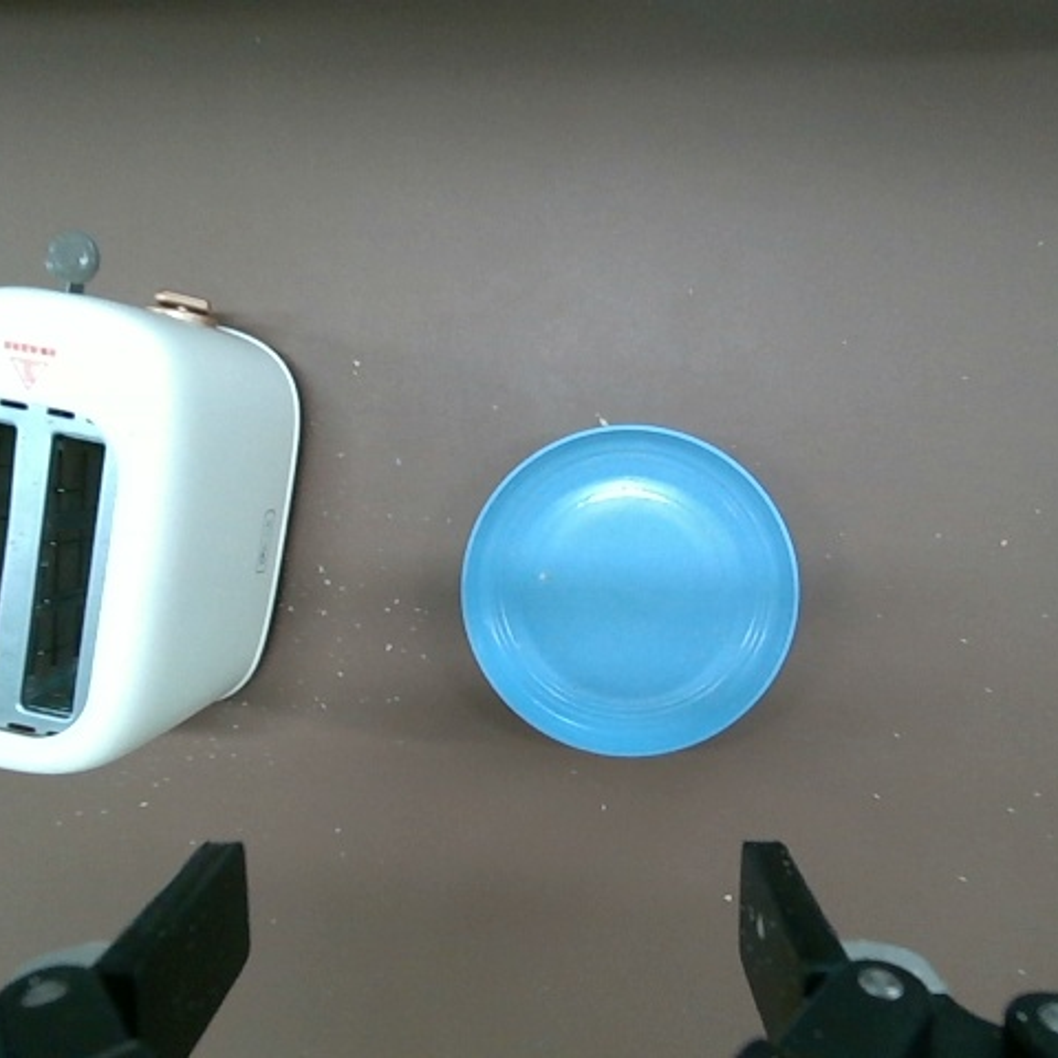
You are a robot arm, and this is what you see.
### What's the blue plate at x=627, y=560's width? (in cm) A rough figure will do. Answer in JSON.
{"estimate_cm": 20}

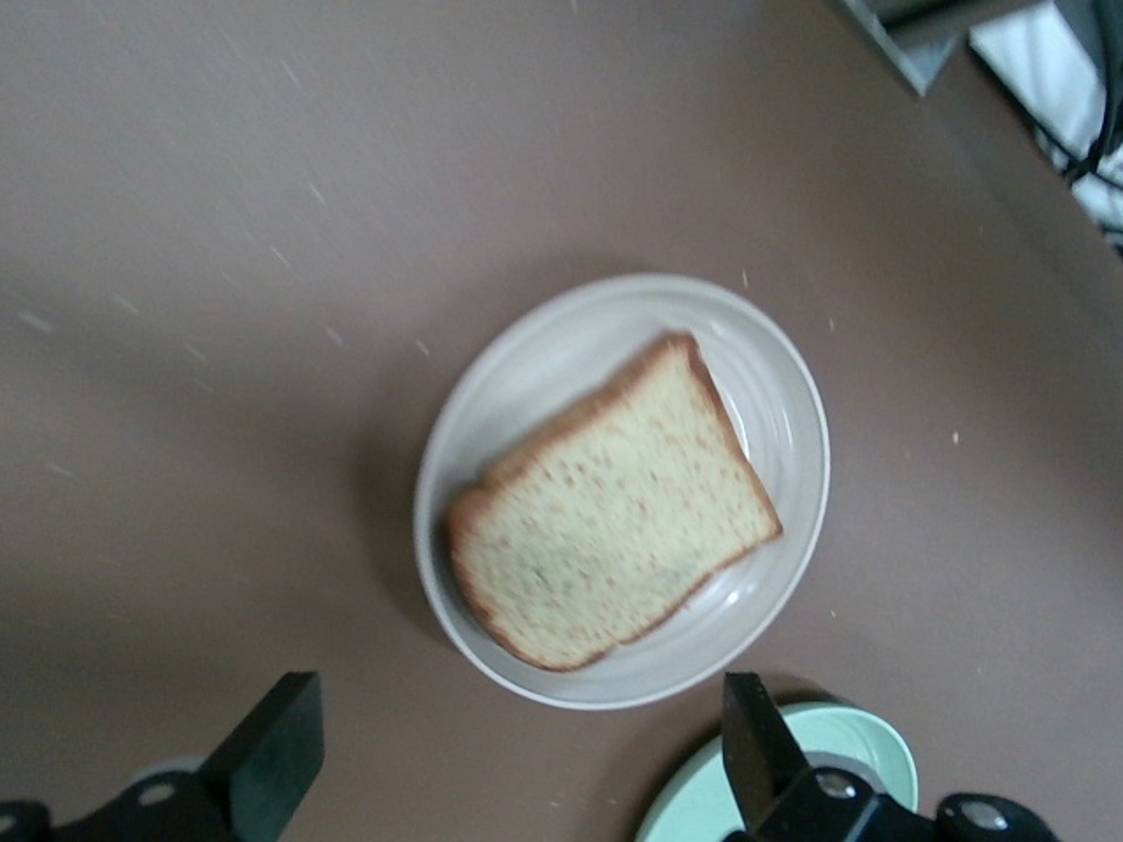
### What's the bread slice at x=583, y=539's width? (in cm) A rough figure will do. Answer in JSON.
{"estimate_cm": 14}

